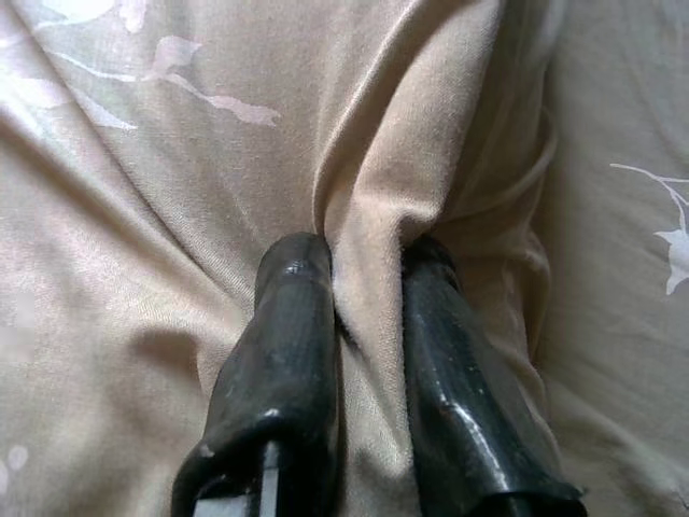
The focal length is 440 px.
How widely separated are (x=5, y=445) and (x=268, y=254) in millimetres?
56

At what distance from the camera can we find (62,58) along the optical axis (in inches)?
4.14

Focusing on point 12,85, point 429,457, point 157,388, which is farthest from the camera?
point 12,85

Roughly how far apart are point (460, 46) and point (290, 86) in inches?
1.45

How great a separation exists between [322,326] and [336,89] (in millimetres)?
51

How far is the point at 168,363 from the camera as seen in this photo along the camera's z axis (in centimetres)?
8.4

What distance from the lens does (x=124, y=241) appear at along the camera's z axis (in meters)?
0.096

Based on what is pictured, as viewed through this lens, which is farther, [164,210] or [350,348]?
[164,210]

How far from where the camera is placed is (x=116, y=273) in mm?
93

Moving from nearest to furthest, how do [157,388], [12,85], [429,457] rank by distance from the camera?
[429,457]
[157,388]
[12,85]

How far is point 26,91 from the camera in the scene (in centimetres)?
10.2

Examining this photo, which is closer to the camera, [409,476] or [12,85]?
[409,476]

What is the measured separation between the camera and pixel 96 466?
75 mm

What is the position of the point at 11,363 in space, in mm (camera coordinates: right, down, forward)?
(-62, 21, 80)

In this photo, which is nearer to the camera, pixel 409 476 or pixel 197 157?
pixel 409 476

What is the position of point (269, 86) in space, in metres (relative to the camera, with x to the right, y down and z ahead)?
(-0.017, -0.036, 0.096)

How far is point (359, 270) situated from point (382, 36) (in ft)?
0.149

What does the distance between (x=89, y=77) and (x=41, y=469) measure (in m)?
0.085

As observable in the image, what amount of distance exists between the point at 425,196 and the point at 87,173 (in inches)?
2.95

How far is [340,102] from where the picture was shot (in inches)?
3.53

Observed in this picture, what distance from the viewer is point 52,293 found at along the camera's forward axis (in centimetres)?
8.9

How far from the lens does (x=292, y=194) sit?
0.096 meters

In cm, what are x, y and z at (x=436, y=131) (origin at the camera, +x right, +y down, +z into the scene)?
(1.7, -2.2, 7.9)
